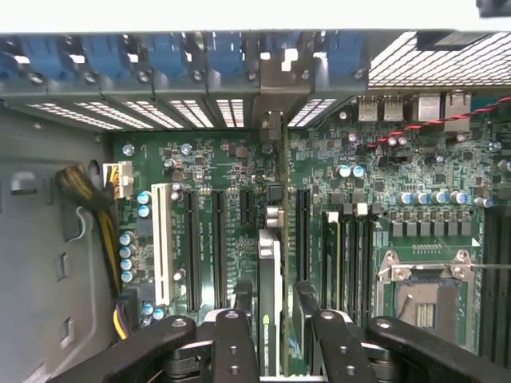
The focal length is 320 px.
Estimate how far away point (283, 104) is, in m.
0.146
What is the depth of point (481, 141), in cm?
23.3
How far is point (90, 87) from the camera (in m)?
0.118
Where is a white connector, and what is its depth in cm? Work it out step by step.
Pixel: (160, 191)
Opposite edges: (161, 183), (163, 304)
Size in pixels = √((163 - 161)² + (304 - 183)²) = 121 px
True size ≈ 8.5 cm
Depth = focal length × true size / size in pixels = 320 × 8.5 / 121 = 22.5 cm
